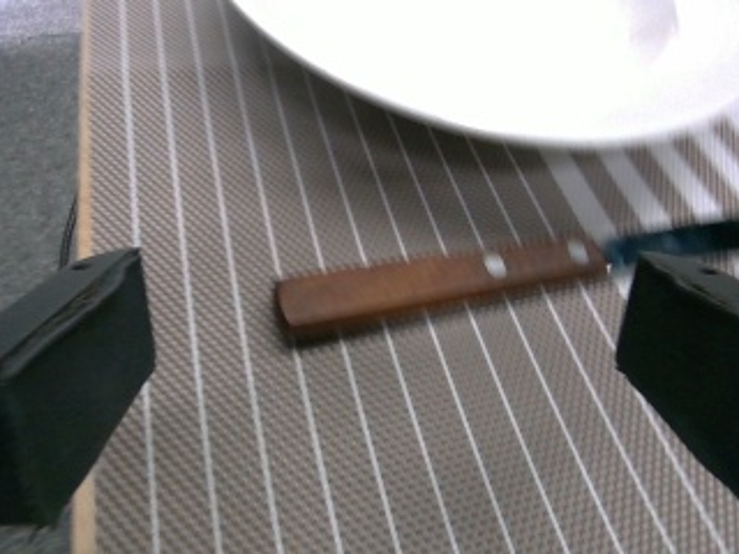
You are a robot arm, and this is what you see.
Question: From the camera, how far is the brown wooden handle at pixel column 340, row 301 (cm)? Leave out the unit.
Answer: 13.4

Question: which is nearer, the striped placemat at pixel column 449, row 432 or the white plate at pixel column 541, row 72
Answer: striped placemat

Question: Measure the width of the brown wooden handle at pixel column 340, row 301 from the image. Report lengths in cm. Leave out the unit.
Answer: 1.4

